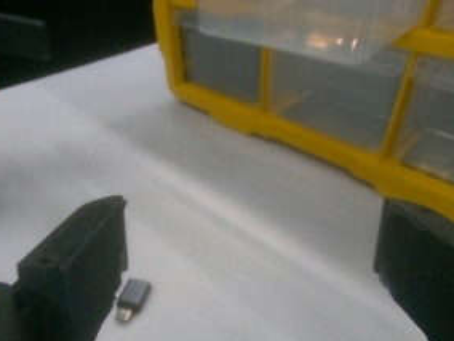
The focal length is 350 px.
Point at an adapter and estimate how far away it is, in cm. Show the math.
Pixel: (133, 298)
Endpoints: (121, 320), (141, 280)
Size in the image = √((141 - 121)² + (320 - 280)²) = 45 px
Real size ≈ 2.5 cm
Depth = focal length · real size / size in the image = 350 · 2.5 / 45 = 19.4 cm
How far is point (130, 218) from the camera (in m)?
0.268
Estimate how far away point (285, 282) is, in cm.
21.8
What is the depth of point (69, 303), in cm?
6.4
